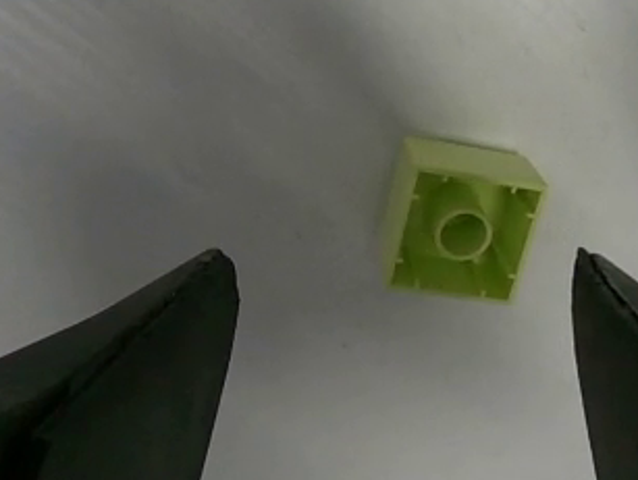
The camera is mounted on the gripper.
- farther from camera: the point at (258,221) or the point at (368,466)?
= point at (368,466)
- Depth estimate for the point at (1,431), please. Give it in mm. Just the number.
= 77
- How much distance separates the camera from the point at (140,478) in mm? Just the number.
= 109
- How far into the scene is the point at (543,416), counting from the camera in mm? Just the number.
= 236
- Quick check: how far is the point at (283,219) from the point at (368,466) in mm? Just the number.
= 83
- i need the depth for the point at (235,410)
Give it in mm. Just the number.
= 230
